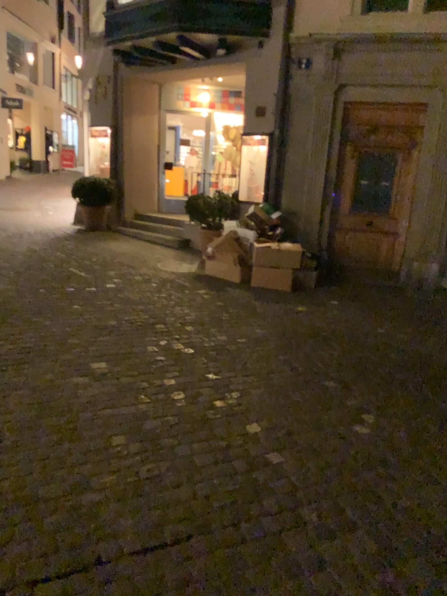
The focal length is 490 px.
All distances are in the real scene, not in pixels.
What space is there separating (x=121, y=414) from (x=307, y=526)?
123 cm

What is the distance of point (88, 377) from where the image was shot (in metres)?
3.21

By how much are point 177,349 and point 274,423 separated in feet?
4.10

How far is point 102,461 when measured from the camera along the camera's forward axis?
7.58 feet

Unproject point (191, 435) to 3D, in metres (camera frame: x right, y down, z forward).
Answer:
(-0.17, 0.77, 2.62)

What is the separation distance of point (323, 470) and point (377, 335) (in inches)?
103

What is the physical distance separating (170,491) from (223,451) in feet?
1.40

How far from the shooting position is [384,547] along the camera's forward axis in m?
1.90

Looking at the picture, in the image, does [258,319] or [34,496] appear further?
[258,319]

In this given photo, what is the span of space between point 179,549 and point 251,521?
33 cm

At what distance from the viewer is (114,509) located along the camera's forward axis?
1985 millimetres

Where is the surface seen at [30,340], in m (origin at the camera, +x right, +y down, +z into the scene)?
(-1.50, 0.38, 3.81)

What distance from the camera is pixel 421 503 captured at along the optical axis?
2205 millimetres

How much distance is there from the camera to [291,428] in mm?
2793

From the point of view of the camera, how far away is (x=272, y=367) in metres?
3.70

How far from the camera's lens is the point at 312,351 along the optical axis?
4.16 metres

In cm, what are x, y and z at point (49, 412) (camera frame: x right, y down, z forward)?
(-97, 68, 273)

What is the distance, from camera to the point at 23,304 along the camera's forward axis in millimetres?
4672

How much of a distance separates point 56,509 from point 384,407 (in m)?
2.14
